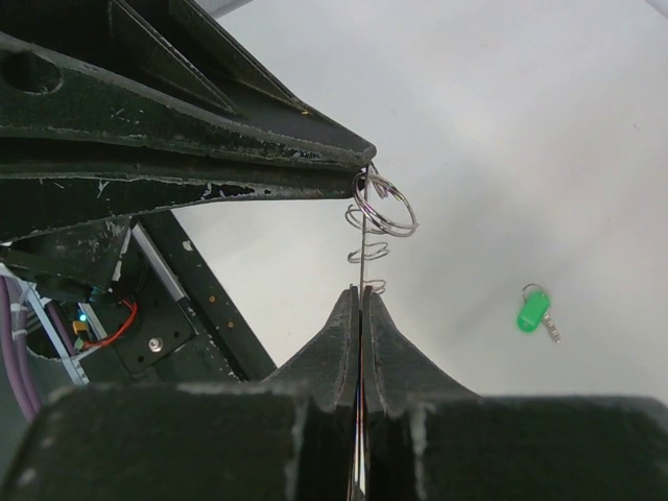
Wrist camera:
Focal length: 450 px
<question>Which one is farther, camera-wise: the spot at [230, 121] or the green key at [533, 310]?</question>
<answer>green key at [533, 310]</answer>
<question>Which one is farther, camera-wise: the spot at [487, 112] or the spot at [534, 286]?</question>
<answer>spot at [487, 112]</answer>
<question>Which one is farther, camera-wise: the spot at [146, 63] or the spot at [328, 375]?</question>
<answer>spot at [146, 63]</answer>
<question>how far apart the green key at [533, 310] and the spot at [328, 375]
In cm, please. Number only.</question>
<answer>43.7</answer>
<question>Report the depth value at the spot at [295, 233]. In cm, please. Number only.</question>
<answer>50.3</answer>
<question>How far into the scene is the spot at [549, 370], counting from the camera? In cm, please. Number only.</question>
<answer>44.8</answer>
